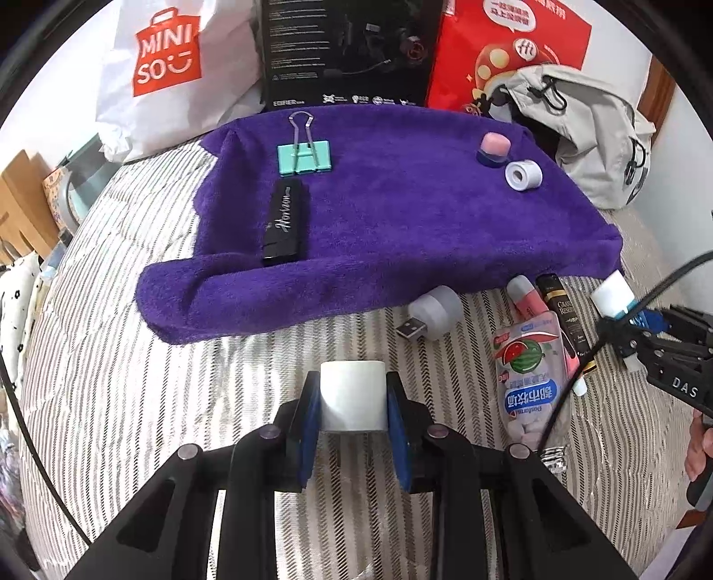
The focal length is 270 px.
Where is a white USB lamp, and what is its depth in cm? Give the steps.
Location: (430, 310)
Endpoints: (417, 298), (442, 336)
Span in pixels = √((442 − 417)² + (336 − 298)²) = 45 px
Real span ≈ 2.2 cm
Distance = focal length × real span / span in pixels = 270 × 2.2 / 45 = 13.2 cm
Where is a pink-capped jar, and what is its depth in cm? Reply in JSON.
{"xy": [493, 150], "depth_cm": 21.6}
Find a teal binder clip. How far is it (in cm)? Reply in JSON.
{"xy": [304, 154], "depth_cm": 19.5}
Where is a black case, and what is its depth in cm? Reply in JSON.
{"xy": [288, 225], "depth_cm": 15.9}
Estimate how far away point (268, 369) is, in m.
0.132
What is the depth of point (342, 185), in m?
0.197
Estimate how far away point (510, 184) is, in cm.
22.0
